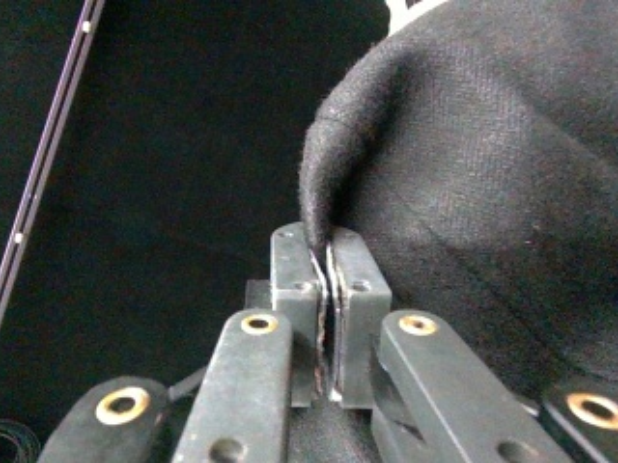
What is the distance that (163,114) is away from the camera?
103.4cm

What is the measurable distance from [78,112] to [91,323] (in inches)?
21.62

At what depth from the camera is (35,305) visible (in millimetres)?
1006

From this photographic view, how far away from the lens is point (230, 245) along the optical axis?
3.985 feet

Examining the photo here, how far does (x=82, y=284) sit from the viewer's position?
3.434 ft

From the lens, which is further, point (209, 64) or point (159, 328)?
point (159, 328)

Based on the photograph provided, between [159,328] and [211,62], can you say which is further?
[159,328]

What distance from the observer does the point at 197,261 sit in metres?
1.181

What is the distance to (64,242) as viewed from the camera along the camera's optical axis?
998 mm

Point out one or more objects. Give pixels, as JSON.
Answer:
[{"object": "fabric", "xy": [321, 207]}]

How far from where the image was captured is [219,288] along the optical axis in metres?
1.234

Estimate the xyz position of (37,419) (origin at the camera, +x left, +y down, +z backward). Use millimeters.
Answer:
(747, 519, -1091)

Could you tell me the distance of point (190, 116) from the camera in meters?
1.069

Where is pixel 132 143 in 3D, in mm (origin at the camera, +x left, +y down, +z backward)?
(442, -220, -1016)

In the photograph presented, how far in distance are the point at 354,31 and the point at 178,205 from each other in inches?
28.05

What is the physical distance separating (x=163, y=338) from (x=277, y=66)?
839mm

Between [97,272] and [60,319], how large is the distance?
15.4cm
